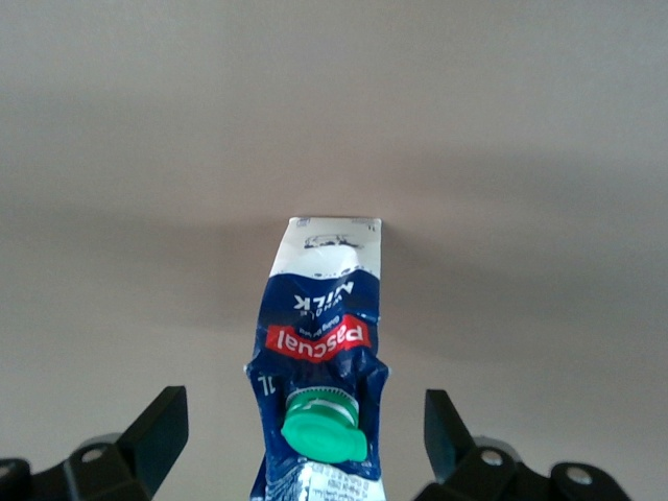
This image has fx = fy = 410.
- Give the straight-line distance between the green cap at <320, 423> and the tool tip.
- 14 mm.
